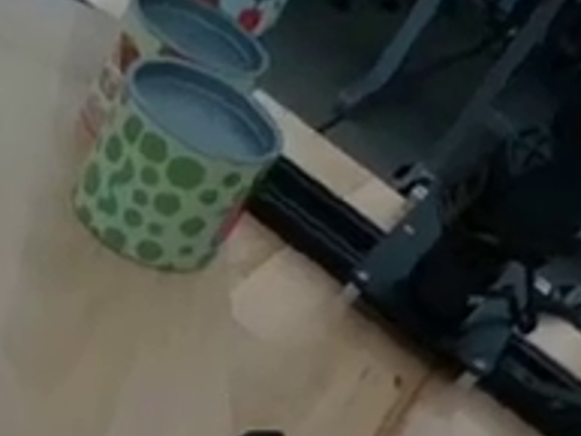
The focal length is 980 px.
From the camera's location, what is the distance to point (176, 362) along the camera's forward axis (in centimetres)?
36.2

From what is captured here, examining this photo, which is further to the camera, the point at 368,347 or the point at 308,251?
the point at 308,251

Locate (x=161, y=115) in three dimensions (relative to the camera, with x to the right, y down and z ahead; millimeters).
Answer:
(-46, -37, 380)

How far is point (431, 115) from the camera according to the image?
3350 millimetres

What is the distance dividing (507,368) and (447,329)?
58 mm

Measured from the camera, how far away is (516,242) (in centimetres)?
66.7

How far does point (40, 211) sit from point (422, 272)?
374 millimetres

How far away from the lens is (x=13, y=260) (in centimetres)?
36.8

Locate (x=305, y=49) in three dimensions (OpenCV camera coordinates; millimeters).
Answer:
(64, -539, 3261)

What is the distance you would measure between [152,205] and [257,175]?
0.041 metres

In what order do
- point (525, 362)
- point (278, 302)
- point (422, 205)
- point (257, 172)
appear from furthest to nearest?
point (422, 205)
point (525, 362)
point (278, 302)
point (257, 172)

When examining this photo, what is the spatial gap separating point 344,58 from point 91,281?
3033mm

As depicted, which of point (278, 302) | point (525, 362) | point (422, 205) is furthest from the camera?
point (422, 205)

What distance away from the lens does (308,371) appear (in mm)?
638

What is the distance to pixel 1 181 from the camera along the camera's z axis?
1.312 ft

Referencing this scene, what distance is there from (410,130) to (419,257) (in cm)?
245.5

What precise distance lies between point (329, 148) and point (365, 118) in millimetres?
2202

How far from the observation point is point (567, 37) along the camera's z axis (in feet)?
9.889

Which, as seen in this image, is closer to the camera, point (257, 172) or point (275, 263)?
point (257, 172)

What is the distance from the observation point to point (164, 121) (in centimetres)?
37.7

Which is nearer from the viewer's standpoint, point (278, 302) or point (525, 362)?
point (278, 302)

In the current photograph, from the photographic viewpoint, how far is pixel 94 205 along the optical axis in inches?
15.62

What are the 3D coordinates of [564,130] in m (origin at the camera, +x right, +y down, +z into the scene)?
(0.179, -0.058, 0.627)
